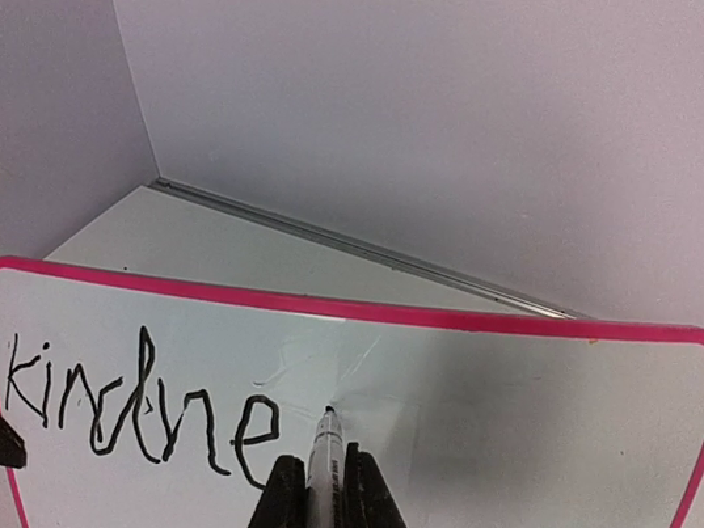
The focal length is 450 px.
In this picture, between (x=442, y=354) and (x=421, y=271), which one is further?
(x=421, y=271)

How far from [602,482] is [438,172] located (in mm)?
377

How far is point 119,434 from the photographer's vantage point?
0.571 ft

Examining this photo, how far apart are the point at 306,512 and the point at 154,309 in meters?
0.117

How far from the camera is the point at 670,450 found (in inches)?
5.48

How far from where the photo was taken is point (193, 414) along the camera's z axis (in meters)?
0.166

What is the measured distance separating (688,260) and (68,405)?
20.35 inches

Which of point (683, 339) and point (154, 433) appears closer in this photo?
point (683, 339)

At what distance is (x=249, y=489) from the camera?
167mm

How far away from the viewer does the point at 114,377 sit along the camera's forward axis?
170 millimetres

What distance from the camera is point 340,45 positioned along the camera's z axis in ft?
1.417

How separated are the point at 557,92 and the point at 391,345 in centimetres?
31.8

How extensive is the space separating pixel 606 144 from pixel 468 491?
1.105 ft

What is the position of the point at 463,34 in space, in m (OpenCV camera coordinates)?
(0.103, -0.205, 0.363)

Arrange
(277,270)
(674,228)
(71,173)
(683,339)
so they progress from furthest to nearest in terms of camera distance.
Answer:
(71,173) → (277,270) → (674,228) → (683,339)

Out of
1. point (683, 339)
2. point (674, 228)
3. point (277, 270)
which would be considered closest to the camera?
point (683, 339)

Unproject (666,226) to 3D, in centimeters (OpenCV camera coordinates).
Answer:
(30.7, -3.4, 36.7)

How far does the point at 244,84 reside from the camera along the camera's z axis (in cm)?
53.0

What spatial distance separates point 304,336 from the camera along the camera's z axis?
0.155m

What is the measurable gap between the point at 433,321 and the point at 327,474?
75 mm

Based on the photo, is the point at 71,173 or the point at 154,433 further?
the point at 71,173

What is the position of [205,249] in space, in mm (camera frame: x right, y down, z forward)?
(-195, -19, 578)

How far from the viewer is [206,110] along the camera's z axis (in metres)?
0.595
